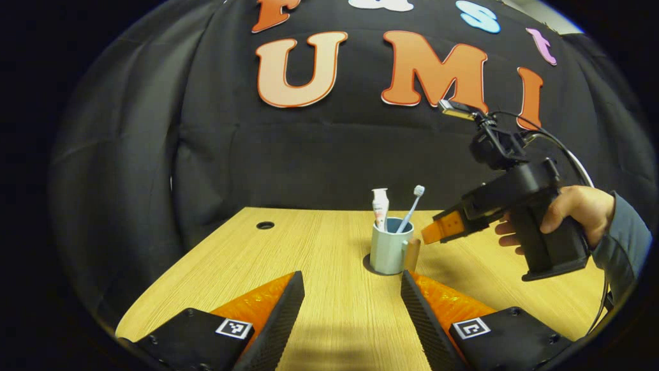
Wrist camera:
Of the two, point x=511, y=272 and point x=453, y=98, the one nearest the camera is point x=511, y=272.
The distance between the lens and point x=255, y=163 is 692 millimeters.
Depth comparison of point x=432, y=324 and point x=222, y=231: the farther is point x=222, y=231.
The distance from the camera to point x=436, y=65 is 497 millimeters.
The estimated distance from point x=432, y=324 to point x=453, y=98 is 723 millimeters.
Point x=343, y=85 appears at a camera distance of 574 millimeters.
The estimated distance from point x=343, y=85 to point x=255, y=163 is 419 millimeters.
